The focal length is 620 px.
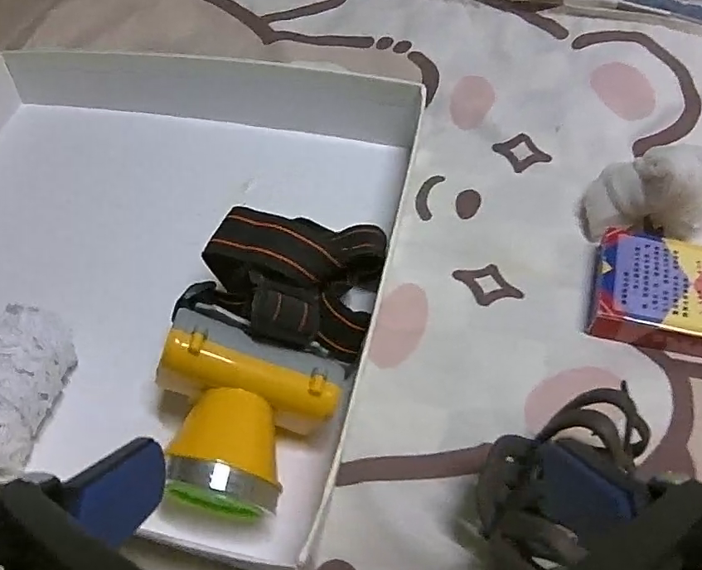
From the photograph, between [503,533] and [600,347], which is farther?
[600,347]

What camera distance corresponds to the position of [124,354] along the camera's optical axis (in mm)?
302

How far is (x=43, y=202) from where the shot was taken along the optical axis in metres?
0.368

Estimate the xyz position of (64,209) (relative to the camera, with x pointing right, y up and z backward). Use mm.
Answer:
(-183, 49, -363)

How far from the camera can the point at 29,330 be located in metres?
0.268

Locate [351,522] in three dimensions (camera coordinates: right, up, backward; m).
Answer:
(0.000, -0.101, -0.250)

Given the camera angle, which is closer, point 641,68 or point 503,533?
point 503,533

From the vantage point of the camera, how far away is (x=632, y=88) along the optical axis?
372 mm

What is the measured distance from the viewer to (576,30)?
15.86 inches

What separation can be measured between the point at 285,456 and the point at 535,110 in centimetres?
26.8

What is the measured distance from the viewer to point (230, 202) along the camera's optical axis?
362 millimetres

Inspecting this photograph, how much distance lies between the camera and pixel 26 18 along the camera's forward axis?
54.3 centimetres

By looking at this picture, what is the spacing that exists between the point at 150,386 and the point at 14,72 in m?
0.290

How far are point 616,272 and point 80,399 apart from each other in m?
0.277

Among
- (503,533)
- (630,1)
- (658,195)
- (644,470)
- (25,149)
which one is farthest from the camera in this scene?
(630,1)

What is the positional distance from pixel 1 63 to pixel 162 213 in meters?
0.200

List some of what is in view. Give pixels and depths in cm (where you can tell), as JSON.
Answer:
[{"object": "rolled white cloth", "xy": [12, 384], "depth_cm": 25.0}, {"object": "grey fluff ball", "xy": [650, 190], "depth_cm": 30.0}, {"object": "yellow headlamp", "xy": [248, 380], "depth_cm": 24.0}, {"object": "colourful card box", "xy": [675, 297], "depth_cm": 27.9}, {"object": "dark coiled cord", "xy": [510, 472]}, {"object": "white box", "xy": [215, 78], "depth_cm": 37.9}]

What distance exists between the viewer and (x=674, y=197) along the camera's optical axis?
29.2cm
